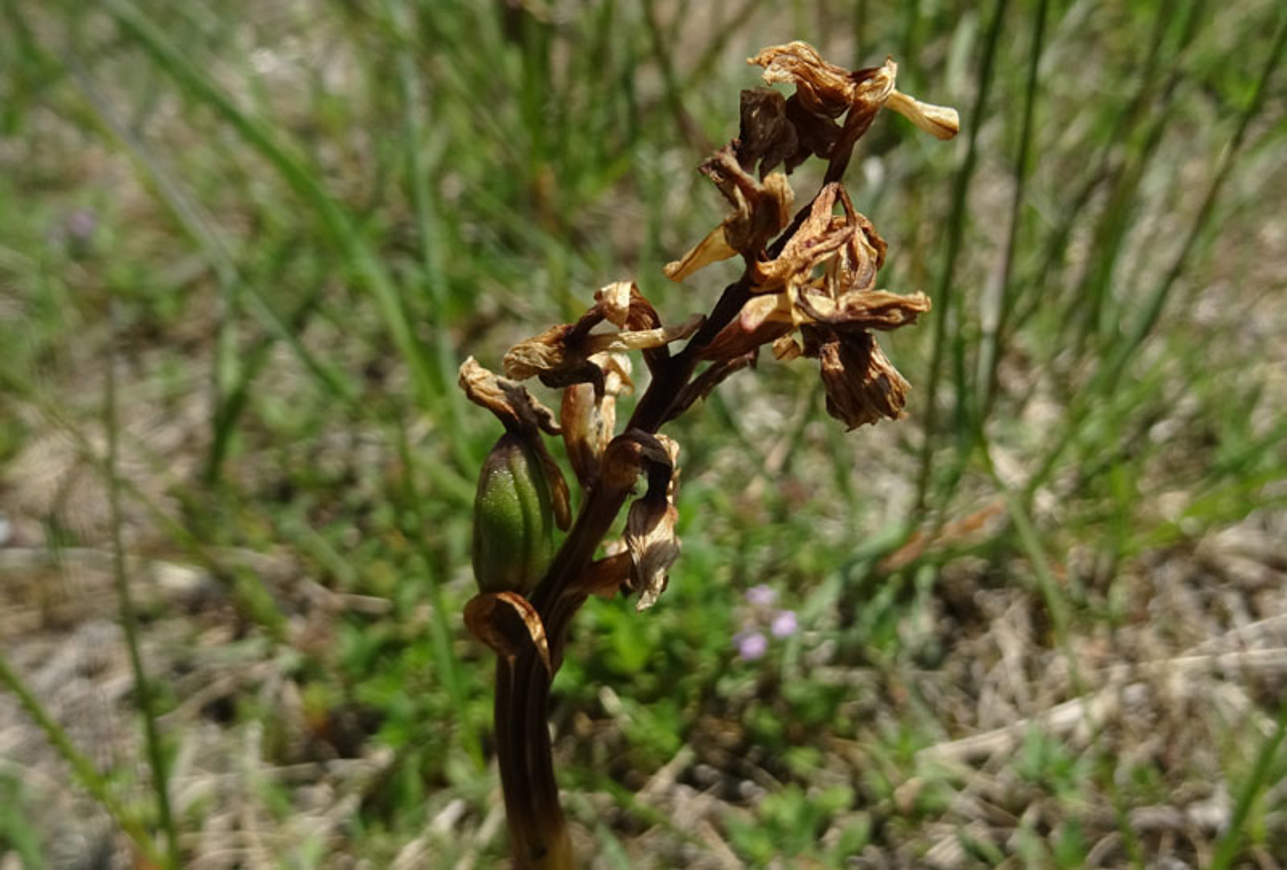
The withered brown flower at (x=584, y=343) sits 16.0 cm from the camera.
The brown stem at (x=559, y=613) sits 16.6 cm from the camera.
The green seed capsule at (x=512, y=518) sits 16.0 cm from the camera.
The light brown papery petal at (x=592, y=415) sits 16.7 cm from the camera.
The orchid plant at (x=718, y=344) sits 15.1 cm from the camera.
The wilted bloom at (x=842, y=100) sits 15.1 cm from the camera.
